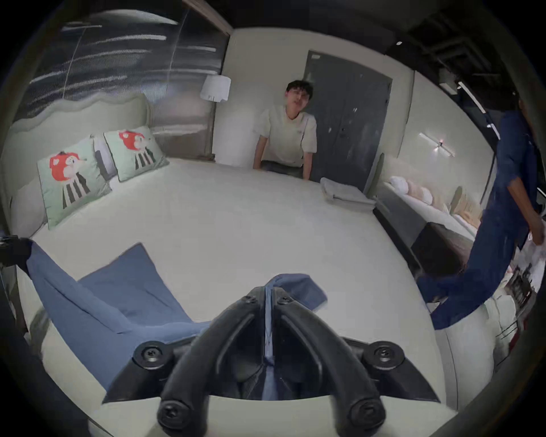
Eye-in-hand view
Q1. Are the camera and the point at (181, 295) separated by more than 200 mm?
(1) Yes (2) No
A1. 1

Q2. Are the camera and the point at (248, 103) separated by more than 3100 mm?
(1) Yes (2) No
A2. 2

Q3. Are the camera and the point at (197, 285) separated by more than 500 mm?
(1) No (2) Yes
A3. 1

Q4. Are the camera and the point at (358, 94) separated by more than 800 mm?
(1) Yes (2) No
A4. 1

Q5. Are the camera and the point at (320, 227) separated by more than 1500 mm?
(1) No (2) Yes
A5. 1

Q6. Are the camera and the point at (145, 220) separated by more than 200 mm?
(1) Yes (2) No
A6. 1

